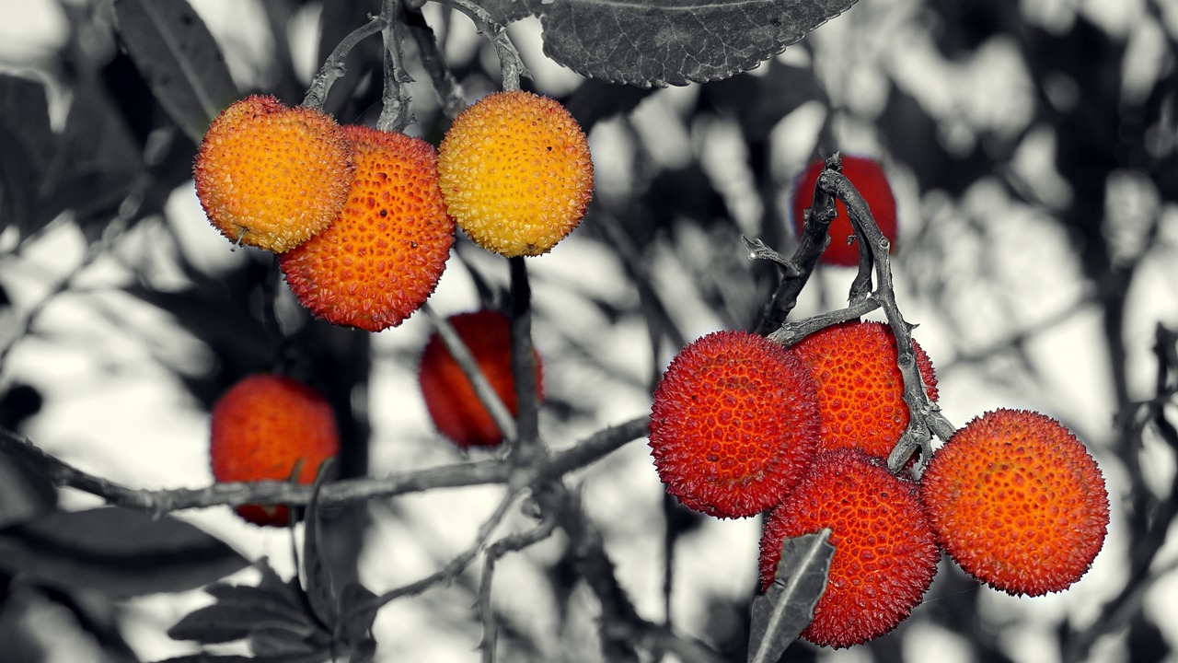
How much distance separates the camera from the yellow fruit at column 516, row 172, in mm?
Its depth is about 176 millimeters.
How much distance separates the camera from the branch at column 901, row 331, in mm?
Its depth is about 184 millimeters.
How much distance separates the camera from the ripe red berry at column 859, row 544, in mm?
Its depth is about 180 millimeters.
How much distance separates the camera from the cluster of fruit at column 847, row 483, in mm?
Its depth is about 182 millimeters.
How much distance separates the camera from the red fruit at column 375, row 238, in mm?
Its depth is about 181 millimeters.
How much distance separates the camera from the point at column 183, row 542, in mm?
Its depth is about 244 millimeters.
